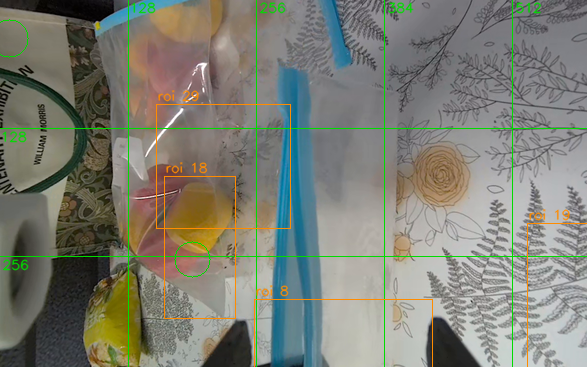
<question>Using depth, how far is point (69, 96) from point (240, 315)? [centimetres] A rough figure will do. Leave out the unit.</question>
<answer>40</answer>
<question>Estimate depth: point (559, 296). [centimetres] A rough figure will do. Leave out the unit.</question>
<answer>18</answer>
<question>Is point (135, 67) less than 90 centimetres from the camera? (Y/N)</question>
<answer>Y</answer>
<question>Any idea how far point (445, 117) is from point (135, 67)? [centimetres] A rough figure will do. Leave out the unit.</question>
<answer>35</answer>
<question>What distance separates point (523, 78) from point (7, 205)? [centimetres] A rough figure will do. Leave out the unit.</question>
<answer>24</answer>
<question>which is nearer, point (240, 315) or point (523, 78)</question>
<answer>point (523, 78)</answer>
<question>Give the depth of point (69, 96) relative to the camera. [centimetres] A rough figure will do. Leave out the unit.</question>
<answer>53</answer>
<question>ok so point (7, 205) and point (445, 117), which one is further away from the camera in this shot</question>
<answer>point (445, 117)</answer>
